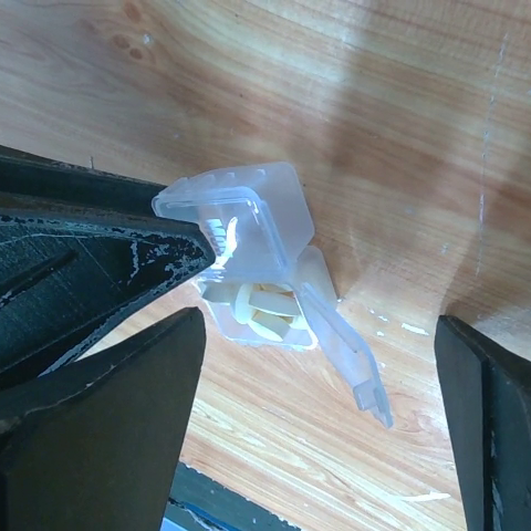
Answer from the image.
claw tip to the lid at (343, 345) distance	14 millimeters
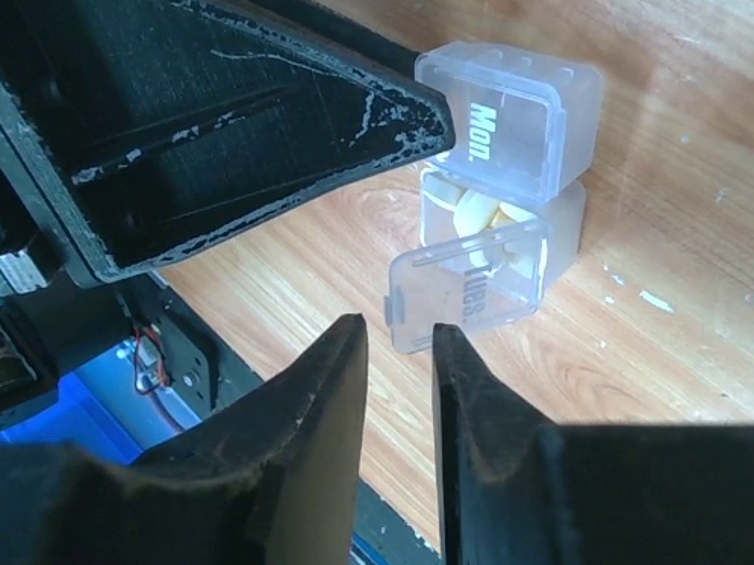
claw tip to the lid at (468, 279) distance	21 millimeters
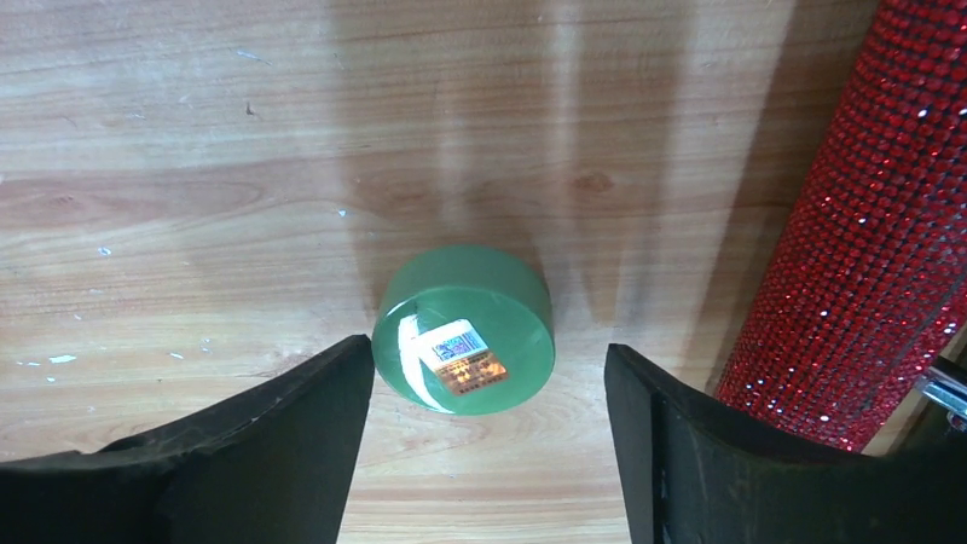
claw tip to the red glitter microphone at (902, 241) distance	99 millimeters
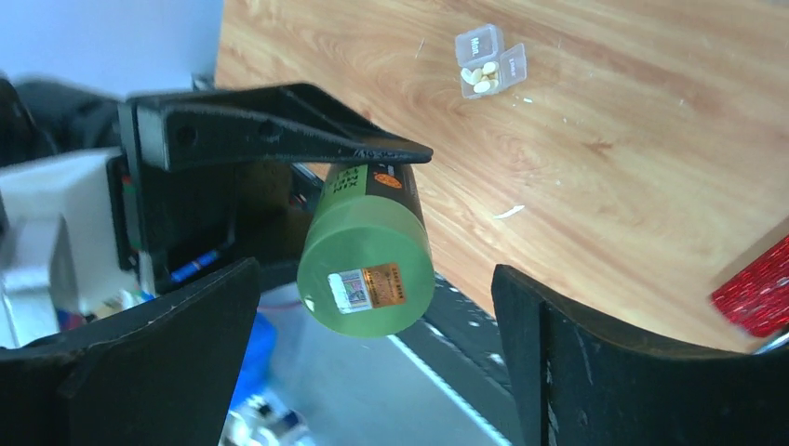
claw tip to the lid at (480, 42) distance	285 millimeters
